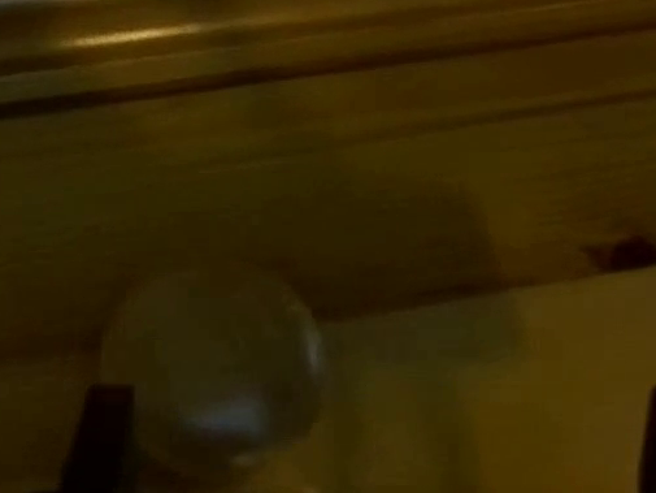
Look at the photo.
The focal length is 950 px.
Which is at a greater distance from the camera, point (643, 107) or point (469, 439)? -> Point (643, 107).
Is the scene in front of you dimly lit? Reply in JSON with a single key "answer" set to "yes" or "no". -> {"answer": "yes"}
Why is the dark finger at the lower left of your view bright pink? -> It's black, not pink.
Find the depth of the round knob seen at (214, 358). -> 181 mm.
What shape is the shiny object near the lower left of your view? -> It is round.
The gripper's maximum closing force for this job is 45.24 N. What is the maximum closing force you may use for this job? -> 45.24 N
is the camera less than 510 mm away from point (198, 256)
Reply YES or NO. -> YES.
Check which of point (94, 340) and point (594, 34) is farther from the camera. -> Point (594, 34).
